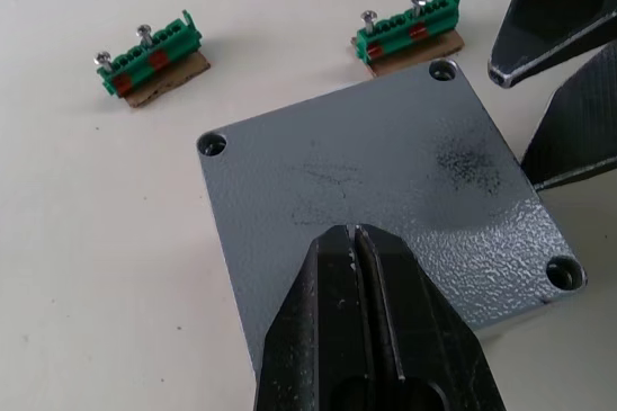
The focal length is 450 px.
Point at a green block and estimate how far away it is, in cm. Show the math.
Position in the image: (391, 35)
Endpoints: (355, 52), (458, 5)
Apparent size = √((458 − 355)² + (52 − 5)²) = 113 px
Physical size ≈ 4.7 cm
Depth = focal length × physical size / apparent size = 450 × 4.7 / 113 = 18.7 cm
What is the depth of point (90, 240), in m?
0.173
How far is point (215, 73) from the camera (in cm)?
20.4
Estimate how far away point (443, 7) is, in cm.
19.3
